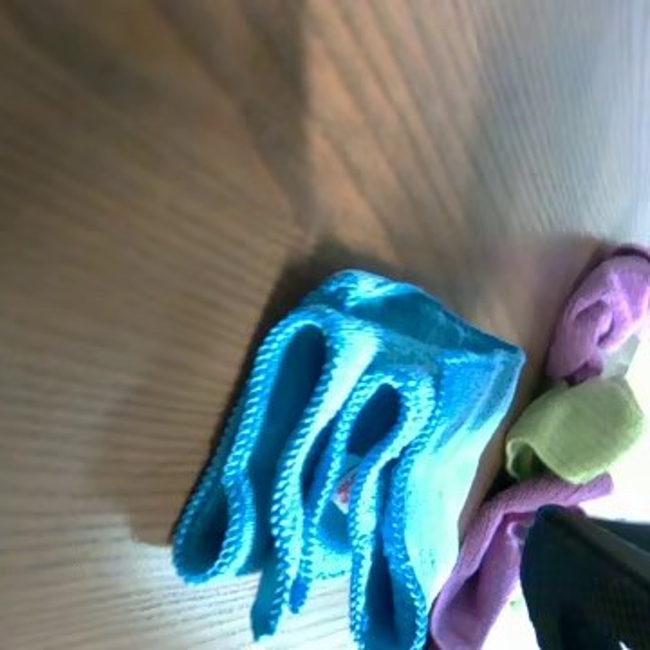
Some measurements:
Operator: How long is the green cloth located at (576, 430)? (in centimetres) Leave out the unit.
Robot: 10.8
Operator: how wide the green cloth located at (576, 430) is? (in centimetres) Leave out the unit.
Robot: 7.1
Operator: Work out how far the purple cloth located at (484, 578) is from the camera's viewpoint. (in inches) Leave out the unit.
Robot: 19.2
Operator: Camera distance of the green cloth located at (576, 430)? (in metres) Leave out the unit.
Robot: 0.436
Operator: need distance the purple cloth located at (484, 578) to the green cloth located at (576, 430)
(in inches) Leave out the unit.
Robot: 5.9
